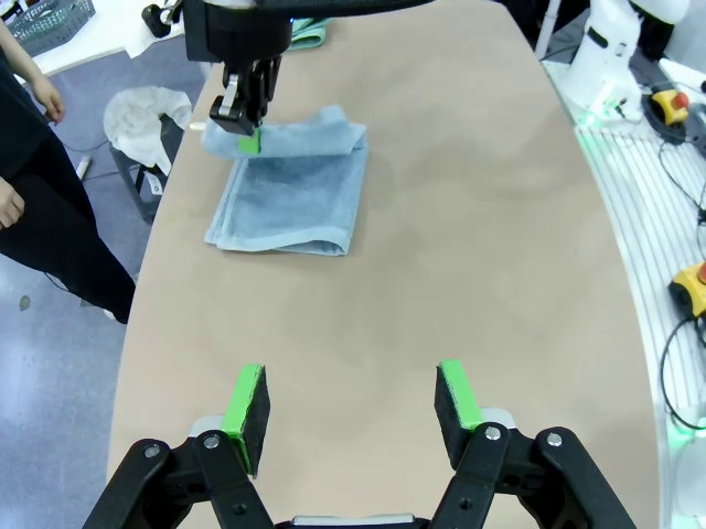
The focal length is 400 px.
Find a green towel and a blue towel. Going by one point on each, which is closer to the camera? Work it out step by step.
Green towel: pixel (307, 30), depth ~ 63.5 cm
Blue towel: pixel (290, 198), depth ~ 47.8 cm
Comparison: 47.8 < 63.5
Answer: blue towel
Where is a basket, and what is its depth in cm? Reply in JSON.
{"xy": [50, 22], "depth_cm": 71.6}
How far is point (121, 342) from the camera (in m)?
1.338
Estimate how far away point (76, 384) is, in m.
1.265
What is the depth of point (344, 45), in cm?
64.0
